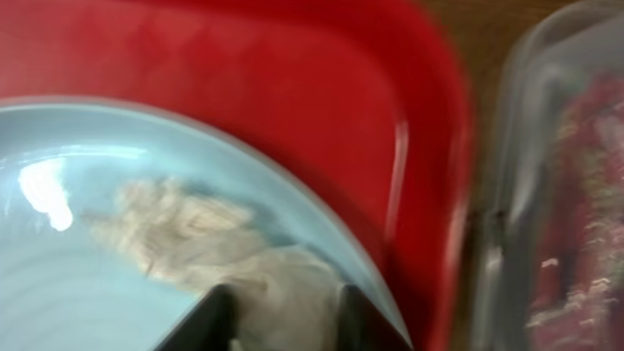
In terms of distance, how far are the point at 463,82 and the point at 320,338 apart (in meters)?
0.084

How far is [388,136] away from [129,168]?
7.8cm

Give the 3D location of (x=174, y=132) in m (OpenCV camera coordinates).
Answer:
(-0.036, -0.011, 0.097)

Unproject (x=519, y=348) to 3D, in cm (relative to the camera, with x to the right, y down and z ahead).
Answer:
(6.4, 5.3, 12.5)

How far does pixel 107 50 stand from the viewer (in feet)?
0.363

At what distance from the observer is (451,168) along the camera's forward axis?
0.383 feet

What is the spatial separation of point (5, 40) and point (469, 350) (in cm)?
17.4

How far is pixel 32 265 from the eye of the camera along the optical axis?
0.109 metres

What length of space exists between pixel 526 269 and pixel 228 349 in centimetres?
9.4

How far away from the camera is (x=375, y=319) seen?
2.97 inches

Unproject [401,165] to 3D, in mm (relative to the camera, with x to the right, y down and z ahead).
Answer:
(28, -3, 124)

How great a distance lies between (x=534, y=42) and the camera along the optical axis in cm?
12.3

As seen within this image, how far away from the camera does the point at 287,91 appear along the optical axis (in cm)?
11.9

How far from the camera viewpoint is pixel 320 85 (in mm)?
120

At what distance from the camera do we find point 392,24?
4.60 inches

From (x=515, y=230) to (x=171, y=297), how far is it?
10.7cm

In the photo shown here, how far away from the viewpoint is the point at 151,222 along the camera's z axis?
105 millimetres

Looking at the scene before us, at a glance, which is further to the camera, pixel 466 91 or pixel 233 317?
pixel 466 91

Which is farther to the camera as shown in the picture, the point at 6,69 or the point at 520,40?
the point at 520,40

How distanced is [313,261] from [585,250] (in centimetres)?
8.7
